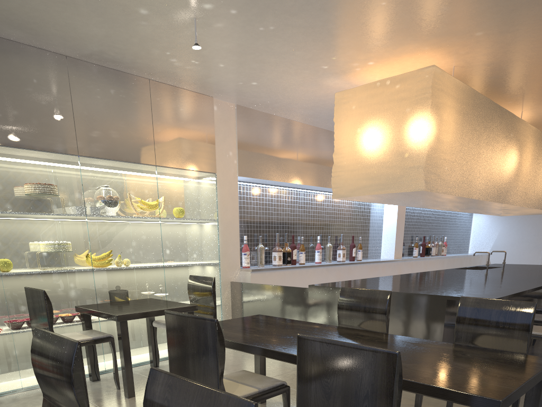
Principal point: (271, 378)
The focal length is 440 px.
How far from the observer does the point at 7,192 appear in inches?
61.7

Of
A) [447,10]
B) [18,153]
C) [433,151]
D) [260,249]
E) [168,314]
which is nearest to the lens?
[168,314]

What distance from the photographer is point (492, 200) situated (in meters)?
2.21

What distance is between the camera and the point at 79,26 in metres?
1.40

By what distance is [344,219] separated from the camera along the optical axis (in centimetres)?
322

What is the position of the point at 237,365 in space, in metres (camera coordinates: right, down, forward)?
(-0.16, -0.06, 2.09)

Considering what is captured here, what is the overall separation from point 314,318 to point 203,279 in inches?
21.7

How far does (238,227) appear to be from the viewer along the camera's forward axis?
2.37 metres

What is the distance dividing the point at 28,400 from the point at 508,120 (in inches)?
99.9

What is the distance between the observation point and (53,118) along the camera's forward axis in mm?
1624

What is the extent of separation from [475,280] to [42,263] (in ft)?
6.57

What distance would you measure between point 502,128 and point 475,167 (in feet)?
1.10

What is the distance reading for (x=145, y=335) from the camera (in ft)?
6.84

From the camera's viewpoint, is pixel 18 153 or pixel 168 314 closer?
pixel 168 314

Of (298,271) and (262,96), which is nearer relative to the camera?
(262,96)

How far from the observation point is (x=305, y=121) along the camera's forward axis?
2.52m

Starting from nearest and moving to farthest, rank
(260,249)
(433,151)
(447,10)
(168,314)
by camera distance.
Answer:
1. (168,314)
2. (447,10)
3. (433,151)
4. (260,249)

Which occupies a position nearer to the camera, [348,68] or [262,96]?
[348,68]

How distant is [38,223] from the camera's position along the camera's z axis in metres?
1.66

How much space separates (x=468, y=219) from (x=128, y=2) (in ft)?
14.6

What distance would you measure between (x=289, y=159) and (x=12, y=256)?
1622 millimetres

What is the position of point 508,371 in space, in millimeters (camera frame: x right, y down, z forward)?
(464, -15, 852)

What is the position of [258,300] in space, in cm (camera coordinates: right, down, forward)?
(-7, -41, 228)
